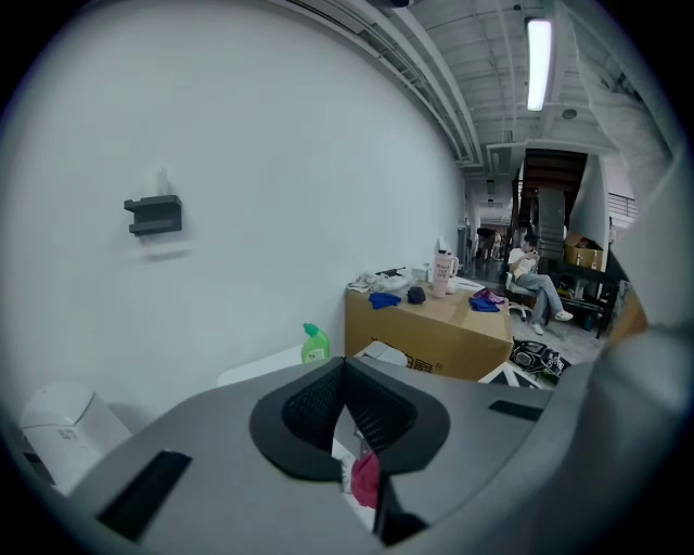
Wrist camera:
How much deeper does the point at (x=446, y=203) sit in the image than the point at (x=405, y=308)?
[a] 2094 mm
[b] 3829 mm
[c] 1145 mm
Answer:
[c]
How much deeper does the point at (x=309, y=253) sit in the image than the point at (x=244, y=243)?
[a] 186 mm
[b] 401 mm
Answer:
[a]
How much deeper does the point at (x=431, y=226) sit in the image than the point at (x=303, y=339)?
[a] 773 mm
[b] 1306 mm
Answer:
[a]
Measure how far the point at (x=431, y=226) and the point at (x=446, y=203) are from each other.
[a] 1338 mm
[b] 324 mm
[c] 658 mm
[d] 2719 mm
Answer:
[c]
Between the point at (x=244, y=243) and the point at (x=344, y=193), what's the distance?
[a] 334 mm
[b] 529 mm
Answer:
[b]
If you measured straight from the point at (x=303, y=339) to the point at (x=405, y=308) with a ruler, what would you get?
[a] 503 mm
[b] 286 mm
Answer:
[a]
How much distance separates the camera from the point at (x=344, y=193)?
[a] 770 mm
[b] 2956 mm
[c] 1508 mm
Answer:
[a]
